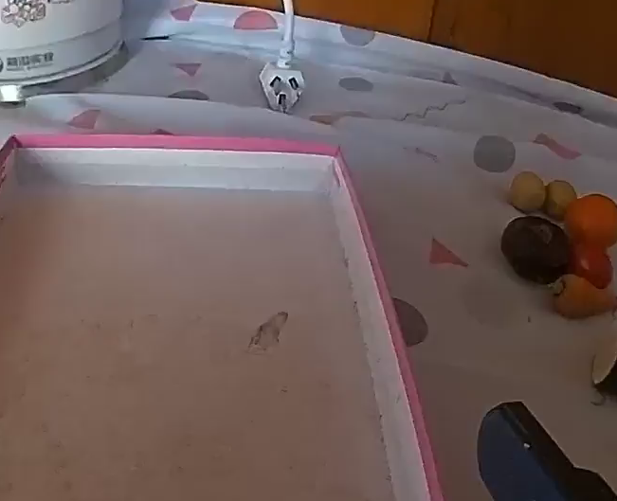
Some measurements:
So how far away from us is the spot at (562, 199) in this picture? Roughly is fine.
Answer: approximately 36 centimetres
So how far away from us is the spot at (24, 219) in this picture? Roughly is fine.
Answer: approximately 28 centimetres
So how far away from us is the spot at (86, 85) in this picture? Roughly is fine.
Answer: approximately 42 centimetres
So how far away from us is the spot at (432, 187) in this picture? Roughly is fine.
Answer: approximately 36 centimetres
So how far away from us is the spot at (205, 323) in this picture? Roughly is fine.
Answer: approximately 25 centimetres
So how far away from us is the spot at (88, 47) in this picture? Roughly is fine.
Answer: approximately 40 centimetres
